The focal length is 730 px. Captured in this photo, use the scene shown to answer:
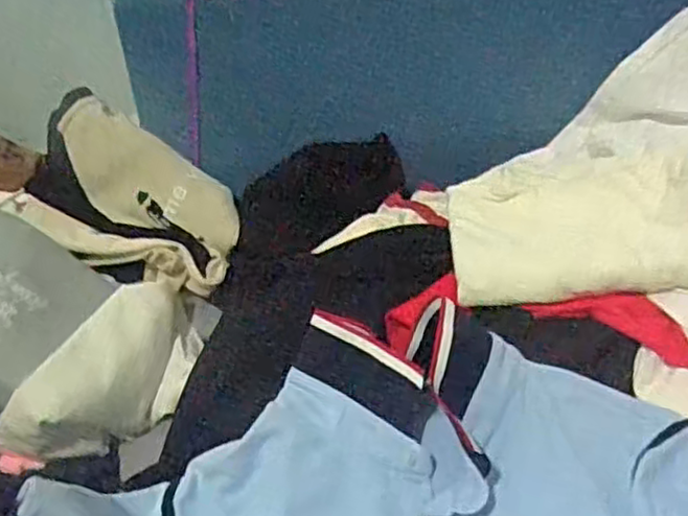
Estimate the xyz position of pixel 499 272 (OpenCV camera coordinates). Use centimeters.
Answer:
(12.6, 1.1, 59.0)

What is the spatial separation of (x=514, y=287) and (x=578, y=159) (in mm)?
174

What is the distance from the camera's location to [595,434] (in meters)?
0.499

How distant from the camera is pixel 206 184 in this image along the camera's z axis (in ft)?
2.406

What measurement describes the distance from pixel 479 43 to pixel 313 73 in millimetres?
165

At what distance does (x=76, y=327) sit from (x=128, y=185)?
166 mm

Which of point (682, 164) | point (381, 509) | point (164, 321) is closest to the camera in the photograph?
point (381, 509)

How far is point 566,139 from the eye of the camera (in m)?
0.726

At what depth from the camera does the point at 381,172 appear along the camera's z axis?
72.9 centimetres

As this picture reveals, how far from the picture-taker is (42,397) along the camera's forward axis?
58.5cm

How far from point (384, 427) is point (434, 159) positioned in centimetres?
30.8

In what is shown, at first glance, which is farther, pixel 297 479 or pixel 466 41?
pixel 466 41

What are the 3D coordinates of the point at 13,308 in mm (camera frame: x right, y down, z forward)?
(-282, 43, 624)

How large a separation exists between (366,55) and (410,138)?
9.1cm

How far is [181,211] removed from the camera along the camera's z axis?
73.8cm

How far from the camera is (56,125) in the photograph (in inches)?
29.70

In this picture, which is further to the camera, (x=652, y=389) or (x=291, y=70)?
(x=291, y=70)

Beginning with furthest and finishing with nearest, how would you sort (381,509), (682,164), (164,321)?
(164,321) > (682,164) > (381,509)

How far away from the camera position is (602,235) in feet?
1.909

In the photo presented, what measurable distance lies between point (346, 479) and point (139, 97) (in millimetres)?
455

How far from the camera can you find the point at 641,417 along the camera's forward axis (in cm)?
50.2

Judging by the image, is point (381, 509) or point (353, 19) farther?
point (353, 19)

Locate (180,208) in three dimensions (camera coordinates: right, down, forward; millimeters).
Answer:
(-165, -50, 738)
